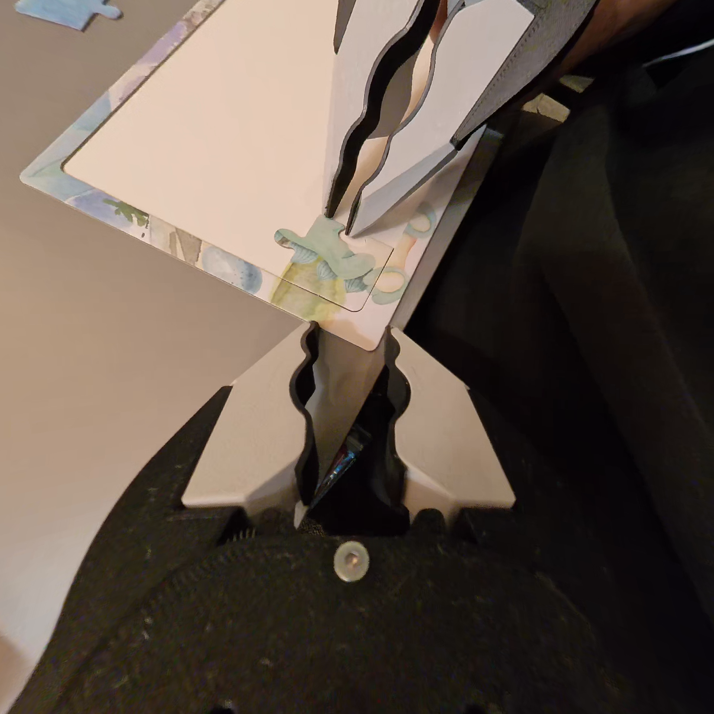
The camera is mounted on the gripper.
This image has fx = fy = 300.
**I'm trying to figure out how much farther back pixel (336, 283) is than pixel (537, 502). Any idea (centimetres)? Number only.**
9.7

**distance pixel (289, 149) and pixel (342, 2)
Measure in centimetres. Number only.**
7.2

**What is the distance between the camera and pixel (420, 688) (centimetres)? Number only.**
3.8

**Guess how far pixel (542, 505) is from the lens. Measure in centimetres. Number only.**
6.3

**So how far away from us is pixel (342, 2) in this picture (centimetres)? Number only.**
12.0

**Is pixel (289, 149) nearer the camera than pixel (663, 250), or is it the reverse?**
pixel (663, 250)

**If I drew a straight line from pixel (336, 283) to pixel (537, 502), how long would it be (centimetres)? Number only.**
12.9

